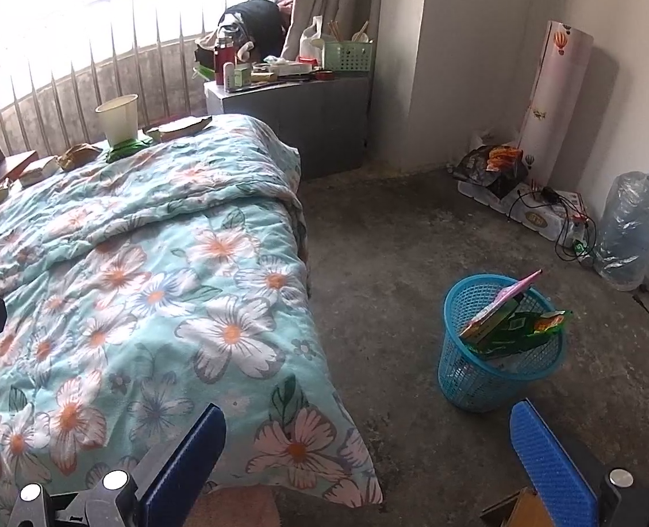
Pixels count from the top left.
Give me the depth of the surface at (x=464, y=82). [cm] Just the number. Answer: 126.2
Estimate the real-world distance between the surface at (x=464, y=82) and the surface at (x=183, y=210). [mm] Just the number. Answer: 1361
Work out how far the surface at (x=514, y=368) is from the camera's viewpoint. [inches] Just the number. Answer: 22.1
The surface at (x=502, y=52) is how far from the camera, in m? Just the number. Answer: 1.210
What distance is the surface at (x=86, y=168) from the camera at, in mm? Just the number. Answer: 465
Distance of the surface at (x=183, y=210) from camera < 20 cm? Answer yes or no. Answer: No
